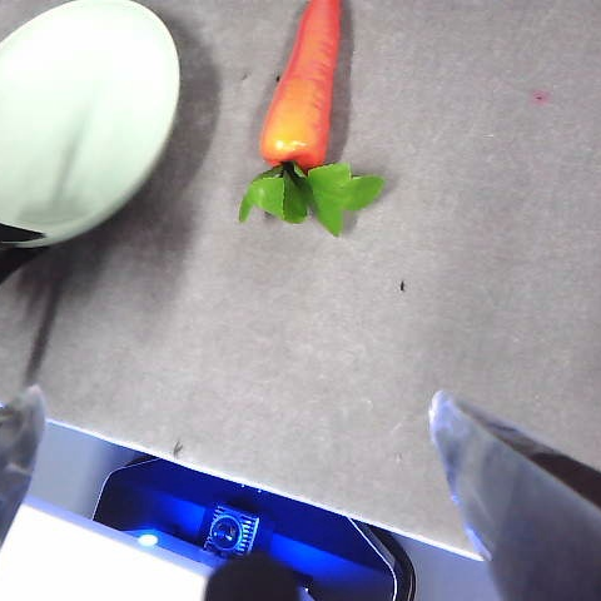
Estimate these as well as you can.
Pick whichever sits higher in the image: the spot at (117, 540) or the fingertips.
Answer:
The fingertips.
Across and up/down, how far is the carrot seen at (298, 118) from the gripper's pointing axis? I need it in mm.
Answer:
Right 33 mm; up 52 mm.
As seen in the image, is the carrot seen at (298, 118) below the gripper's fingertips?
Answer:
No.
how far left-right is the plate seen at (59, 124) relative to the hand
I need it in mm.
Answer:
Left 136 mm.
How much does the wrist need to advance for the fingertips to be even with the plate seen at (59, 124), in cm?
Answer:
About 32.5 cm.
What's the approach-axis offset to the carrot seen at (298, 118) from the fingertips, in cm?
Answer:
About 22.4 cm.
